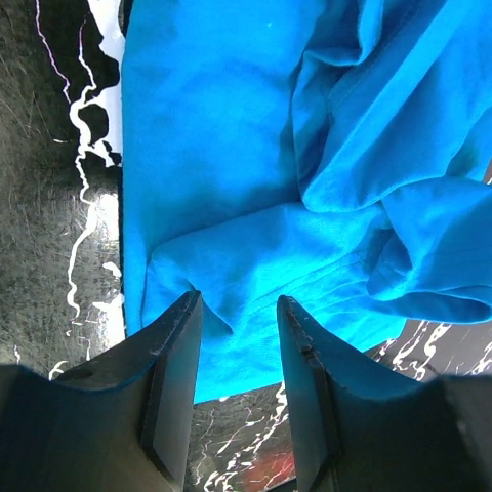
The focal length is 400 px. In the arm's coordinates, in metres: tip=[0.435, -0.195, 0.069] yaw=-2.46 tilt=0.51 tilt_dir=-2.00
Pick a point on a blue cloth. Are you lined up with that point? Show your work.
Blue cloth: at (311, 138)
Going straight down, the gripper lands at: (218, 269)
Offset right in the image: about 0.051 m
Offset up in the image: about 0.041 m
Image right, in the arm's axes = (cos(yaw), sin(yaw)) = (cos(-2.46), sin(-2.46)) = (-0.777, -0.630)
Image up, in the arm's axes = (-sin(yaw), cos(yaw)) = (0.630, -0.777)
Move = offset right * image right + offset up * image up = 0.051 * (-0.777, -0.630) + 0.041 * (0.630, -0.777) = (-0.014, -0.064) m
Target = tip + move = (0.435, -0.195) + (-0.014, -0.064) = (0.421, -0.259) m
Length of the move = sqrt((-0.014)^2 + (-0.064)^2) = 0.066 m
Lined up (within 0.02 m)? 0.066 >= 0.02, so no
